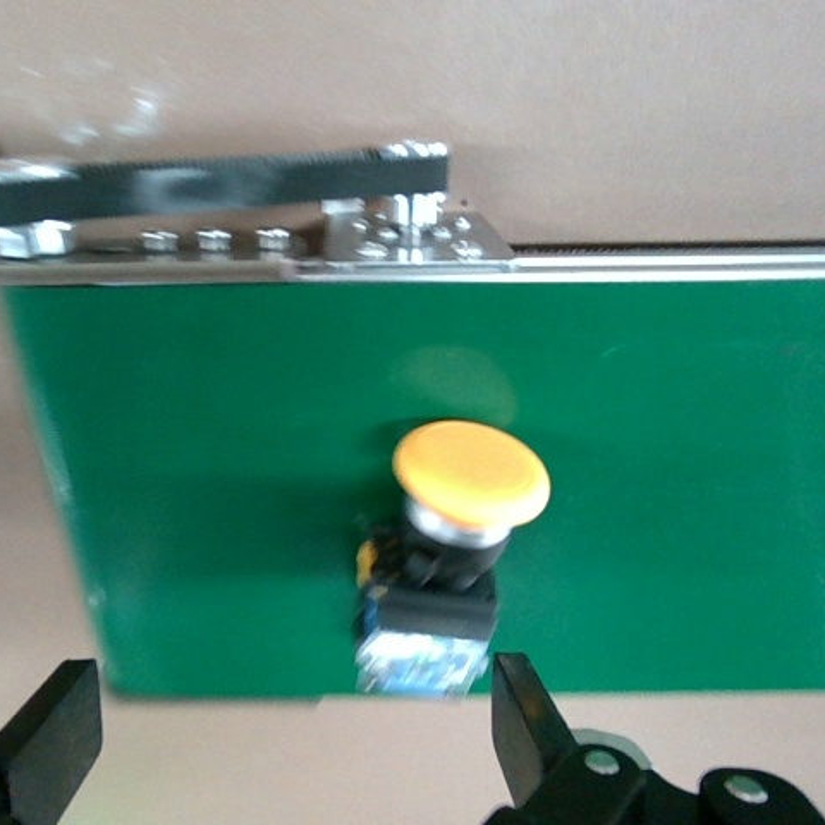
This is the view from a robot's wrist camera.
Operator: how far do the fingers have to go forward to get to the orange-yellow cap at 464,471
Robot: Approx. 1.6 cm
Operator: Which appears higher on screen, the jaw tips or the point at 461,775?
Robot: The jaw tips
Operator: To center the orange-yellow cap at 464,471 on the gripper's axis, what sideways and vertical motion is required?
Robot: 4.3 cm to the right, 4.7 cm up
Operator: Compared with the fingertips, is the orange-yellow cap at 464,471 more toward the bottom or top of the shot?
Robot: Top
